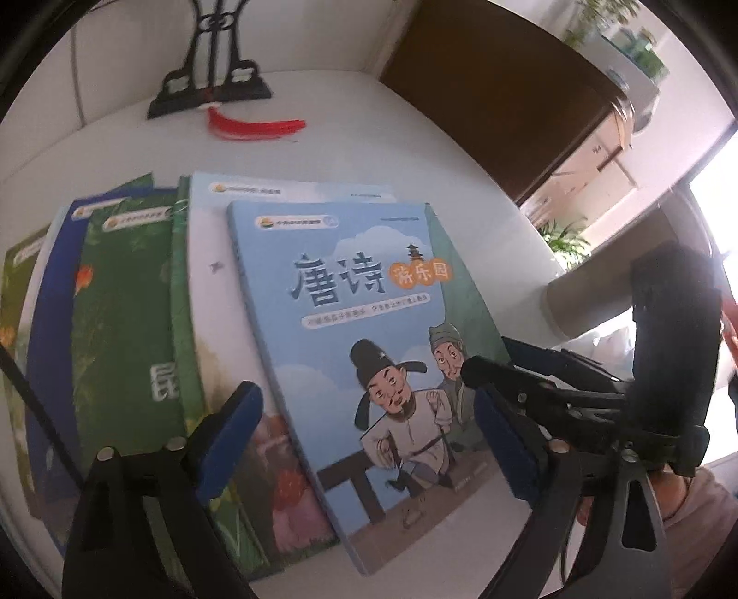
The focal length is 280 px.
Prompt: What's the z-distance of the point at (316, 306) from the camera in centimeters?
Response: The point at (316, 306) sits about 14.5 cm away.

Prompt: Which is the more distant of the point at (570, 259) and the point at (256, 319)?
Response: The point at (570, 259) is the more distant one.

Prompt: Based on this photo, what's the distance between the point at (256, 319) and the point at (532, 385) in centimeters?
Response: Around 13.6 cm.

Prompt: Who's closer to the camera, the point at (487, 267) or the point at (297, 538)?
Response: The point at (297, 538), I think.

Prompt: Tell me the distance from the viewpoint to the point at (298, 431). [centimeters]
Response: 11.0 cm.

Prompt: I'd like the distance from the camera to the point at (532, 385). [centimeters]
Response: That's 11.8 cm.

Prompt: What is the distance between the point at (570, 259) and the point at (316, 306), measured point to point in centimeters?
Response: Roughly 166.8 cm in a straight line.

